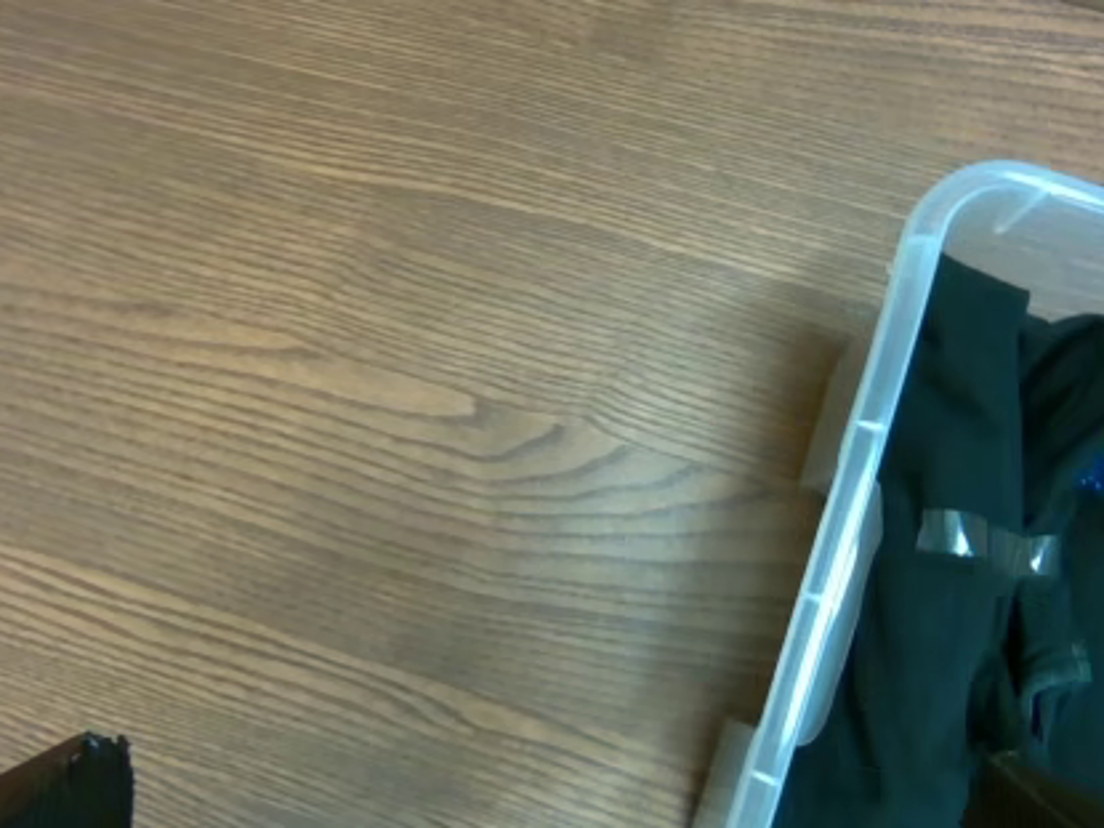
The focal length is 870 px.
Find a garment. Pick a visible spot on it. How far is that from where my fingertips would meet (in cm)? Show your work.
Where the fingertips would meet: at (534, 788), depth ≈ 9.5 cm
Garment: at (1022, 395), depth ≈ 28.8 cm
Ahead = object depth - fingertip depth = 28.8 - 9.5 = 19.3 cm
Right of the fingertips ≈ 16.2 cm
Down from the fingertips ≈ -6.3 cm
Distance = sqrt(ahead^2 + right^2 + down^2) = sqrt(19.3^2 + 16.2^2 + (-6.3)^2) = 26.0 cm
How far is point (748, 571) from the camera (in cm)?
37.4
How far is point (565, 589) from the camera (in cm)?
37.6
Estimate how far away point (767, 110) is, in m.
0.397
